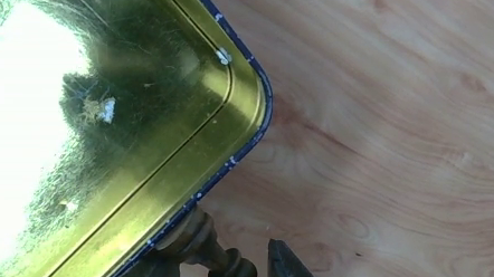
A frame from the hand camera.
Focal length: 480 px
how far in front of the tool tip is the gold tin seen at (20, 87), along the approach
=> 47 mm
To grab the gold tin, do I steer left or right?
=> left
